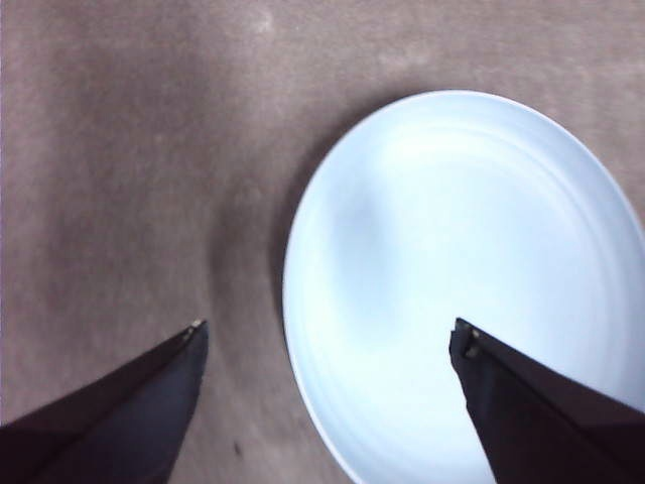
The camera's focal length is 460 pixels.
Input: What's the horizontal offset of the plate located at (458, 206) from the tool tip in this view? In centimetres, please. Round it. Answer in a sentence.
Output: The left-right offset of the plate located at (458, 206) with respect to the end effector is 7 centimetres to the right.
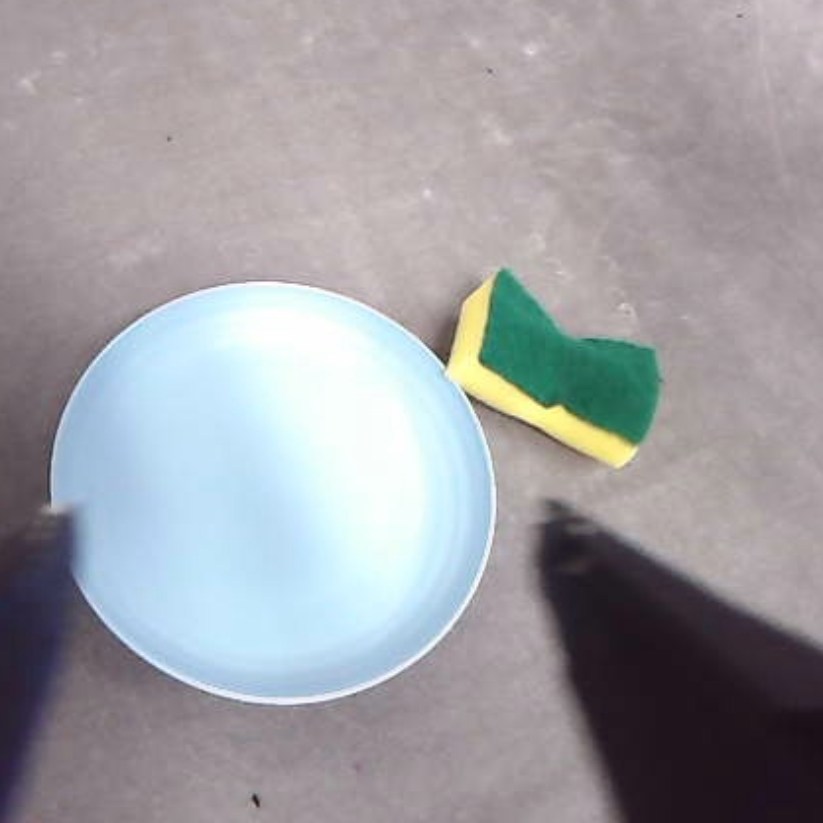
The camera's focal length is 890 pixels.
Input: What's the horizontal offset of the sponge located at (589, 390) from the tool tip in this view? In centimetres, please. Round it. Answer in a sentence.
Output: The left-right offset of the sponge located at (589, 390) with respect to the end effector is 14 centimetres to the right.
